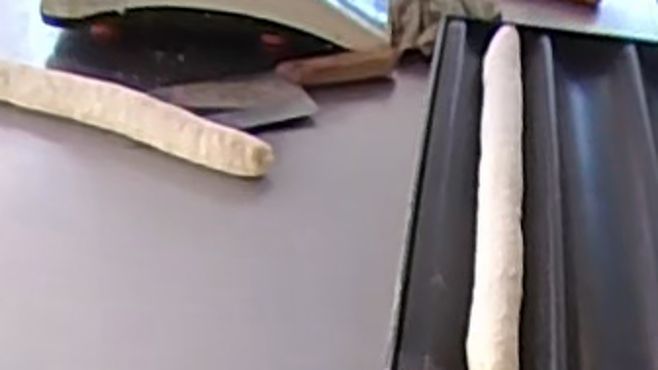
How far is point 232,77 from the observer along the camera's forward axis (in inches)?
43.34

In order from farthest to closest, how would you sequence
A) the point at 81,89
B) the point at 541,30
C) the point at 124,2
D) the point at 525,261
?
1. the point at 541,30
2. the point at 124,2
3. the point at 81,89
4. the point at 525,261

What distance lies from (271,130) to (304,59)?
13.2 centimetres

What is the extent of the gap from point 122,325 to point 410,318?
0.651 ft

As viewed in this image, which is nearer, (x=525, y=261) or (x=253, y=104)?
(x=525, y=261)

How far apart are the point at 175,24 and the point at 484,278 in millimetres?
493

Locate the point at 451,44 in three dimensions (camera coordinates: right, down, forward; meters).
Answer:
(0.128, -0.147, 1.177)

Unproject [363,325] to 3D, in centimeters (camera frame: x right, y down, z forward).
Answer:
(2.4, 9.9, 79.3)

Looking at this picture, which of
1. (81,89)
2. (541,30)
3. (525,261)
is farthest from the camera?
(541,30)

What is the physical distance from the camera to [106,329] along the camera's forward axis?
77.6 cm

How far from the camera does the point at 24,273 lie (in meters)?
0.82

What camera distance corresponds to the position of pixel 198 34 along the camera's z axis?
3.825 feet

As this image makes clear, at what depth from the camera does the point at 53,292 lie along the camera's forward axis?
0.80m

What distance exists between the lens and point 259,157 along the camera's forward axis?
3.179 feet

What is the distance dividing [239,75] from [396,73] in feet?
0.55

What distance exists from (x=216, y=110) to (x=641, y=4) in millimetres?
643

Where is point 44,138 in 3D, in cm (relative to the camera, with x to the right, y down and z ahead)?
(-25.4, -4.2, 100.9)

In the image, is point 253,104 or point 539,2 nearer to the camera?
point 253,104

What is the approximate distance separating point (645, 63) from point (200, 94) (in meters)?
0.48

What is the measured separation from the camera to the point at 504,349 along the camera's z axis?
2.466 ft

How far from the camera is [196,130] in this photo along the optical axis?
37.82 inches

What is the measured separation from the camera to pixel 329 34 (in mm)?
1172

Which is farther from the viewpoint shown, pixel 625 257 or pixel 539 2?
pixel 539 2
